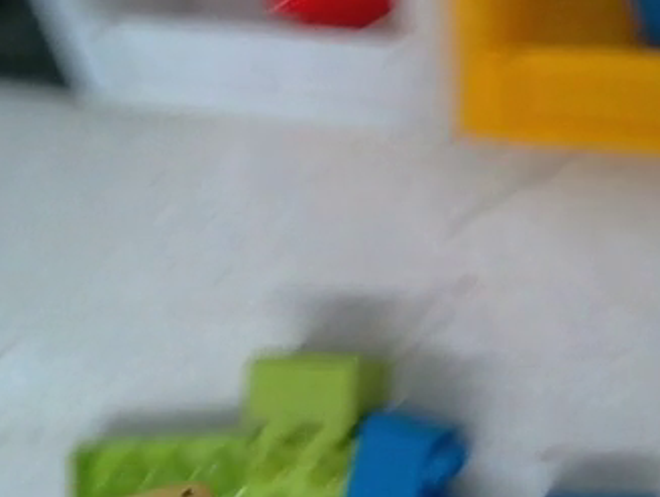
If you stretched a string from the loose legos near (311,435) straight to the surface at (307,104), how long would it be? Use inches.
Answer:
3.6in.
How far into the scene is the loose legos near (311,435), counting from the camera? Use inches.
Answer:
8.8in.
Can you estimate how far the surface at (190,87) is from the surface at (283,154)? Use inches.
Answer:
1.6in.
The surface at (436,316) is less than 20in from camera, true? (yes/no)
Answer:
Yes.
